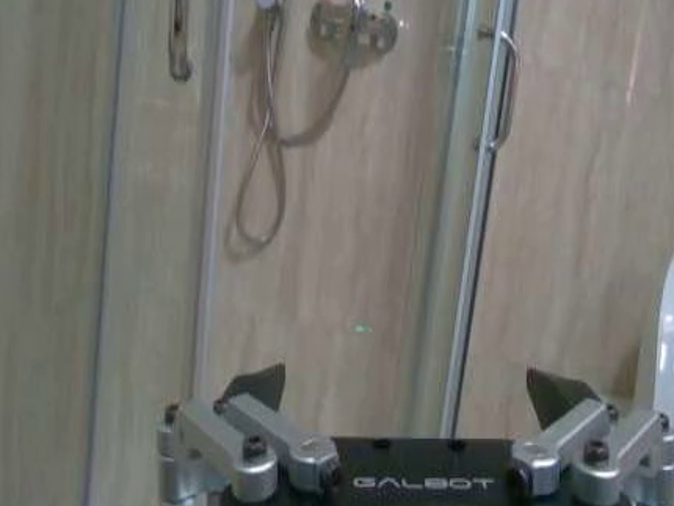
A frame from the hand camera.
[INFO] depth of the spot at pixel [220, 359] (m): 1.35
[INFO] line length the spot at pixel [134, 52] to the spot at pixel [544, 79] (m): 1.03
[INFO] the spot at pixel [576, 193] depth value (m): 1.31
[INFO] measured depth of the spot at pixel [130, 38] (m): 1.25
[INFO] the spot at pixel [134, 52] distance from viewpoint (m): 1.25
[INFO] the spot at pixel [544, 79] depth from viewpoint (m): 1.27
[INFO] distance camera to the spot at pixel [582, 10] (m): 1.25
